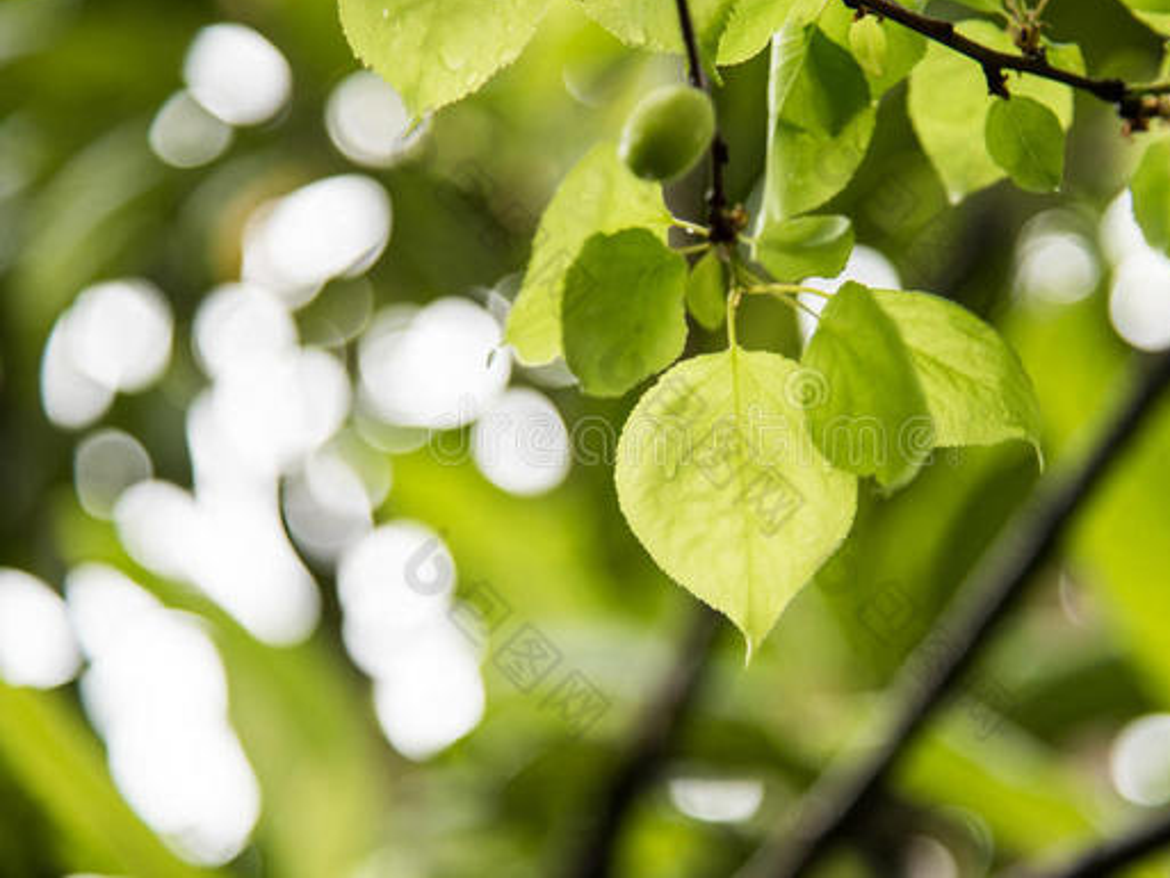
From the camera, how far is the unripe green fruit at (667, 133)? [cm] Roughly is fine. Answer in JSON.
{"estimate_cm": 34}
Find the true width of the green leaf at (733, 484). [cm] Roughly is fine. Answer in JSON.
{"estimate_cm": 4}
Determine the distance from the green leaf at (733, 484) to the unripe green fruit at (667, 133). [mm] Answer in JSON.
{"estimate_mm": 74}
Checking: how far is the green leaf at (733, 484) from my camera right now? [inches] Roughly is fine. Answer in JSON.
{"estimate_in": 15}
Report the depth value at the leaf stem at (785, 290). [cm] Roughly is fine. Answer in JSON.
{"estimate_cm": 38}
